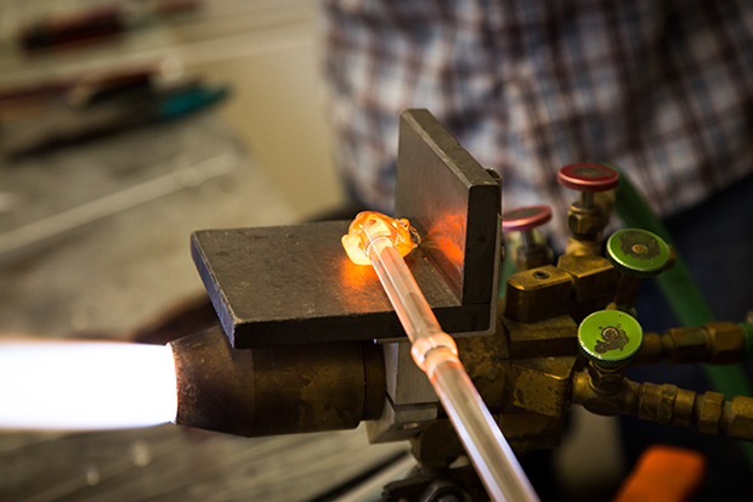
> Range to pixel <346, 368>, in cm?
40.5
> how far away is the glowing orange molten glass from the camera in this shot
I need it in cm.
40.1
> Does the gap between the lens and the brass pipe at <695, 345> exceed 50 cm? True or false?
false
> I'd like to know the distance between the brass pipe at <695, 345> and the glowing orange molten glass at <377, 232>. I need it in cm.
13.7
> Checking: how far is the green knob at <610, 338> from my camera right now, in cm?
38.9
